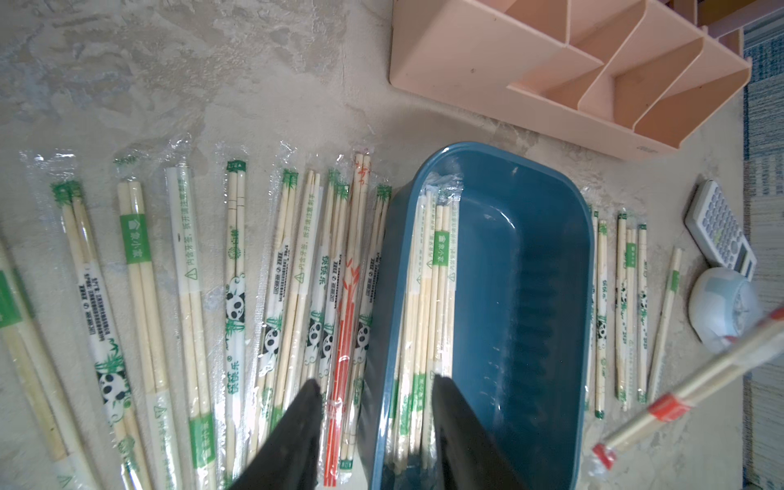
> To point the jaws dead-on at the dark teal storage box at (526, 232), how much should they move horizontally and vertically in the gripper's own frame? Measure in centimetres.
Right 13.4 centimetres, down 2.1 centimetres
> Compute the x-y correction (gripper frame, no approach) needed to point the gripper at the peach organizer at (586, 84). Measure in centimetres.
Right 17.0 centimetres, up 9.2 centimetres
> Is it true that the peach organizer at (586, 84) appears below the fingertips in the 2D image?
No
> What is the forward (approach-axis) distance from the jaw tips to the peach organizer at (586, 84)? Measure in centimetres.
19.3 centimetres
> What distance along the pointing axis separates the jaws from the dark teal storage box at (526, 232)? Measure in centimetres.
16.5 centimetres
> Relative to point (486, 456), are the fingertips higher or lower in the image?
Higher
